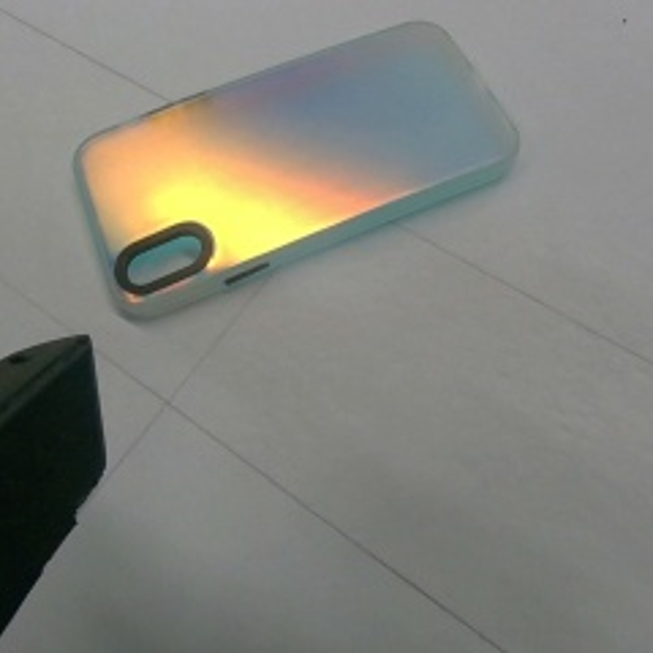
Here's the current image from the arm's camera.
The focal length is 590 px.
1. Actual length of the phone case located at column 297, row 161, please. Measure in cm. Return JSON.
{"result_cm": 15}
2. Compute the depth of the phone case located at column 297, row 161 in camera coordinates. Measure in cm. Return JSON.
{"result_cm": 21}
